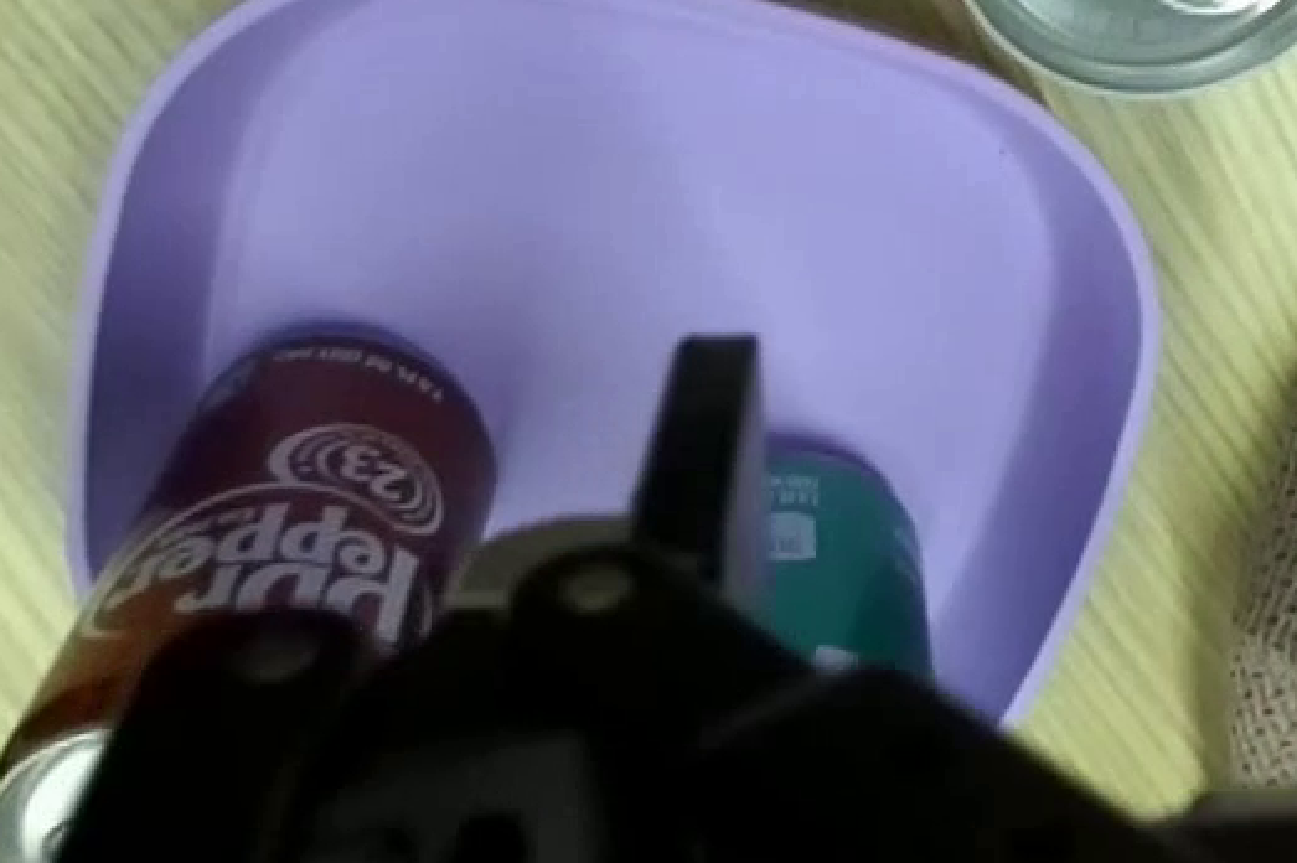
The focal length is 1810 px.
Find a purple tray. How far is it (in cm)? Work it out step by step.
Pixel: (549, 159)
Endpoints: (96, 239), (1149, 388)
Size in the image = √((1149 − 96)² + (388 − 239)²) = 1063 px
Physical size ≈ 18.2 cm
Distance = focal length × physical size ÷ size in the image = 1810 × 18.2 ÷ 1063 = 31.0 cm
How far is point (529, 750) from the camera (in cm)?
10.4
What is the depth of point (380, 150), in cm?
32.5
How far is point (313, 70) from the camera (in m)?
0.317
